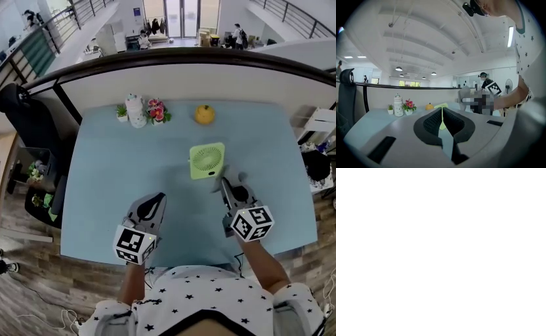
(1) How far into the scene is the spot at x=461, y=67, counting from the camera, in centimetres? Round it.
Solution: About 384 centimeters
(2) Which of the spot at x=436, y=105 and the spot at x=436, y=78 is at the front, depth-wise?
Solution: The spot at x=436, y=105
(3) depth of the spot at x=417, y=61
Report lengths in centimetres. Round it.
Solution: About 426 centimeters
